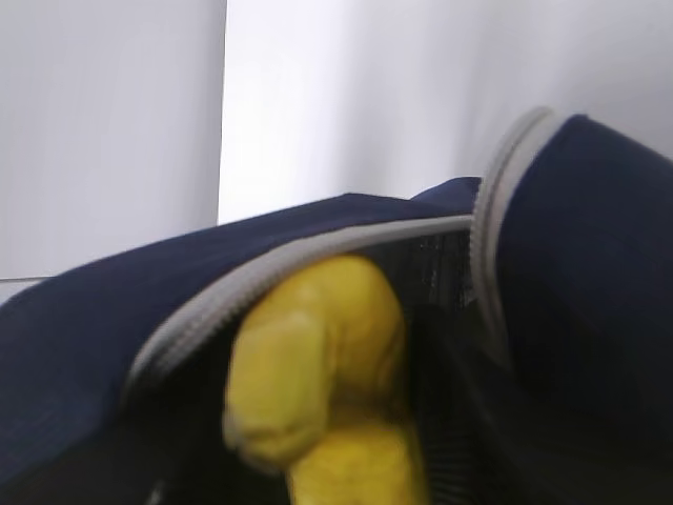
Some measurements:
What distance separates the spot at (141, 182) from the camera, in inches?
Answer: 22.9in
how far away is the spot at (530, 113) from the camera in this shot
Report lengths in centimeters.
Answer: 25.6cm
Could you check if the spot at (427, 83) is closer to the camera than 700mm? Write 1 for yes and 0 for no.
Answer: 1
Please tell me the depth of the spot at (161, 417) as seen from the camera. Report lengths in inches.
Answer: 3.0in
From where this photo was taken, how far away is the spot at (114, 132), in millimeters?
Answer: 551mm
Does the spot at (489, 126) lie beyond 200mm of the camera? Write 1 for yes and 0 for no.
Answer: 1
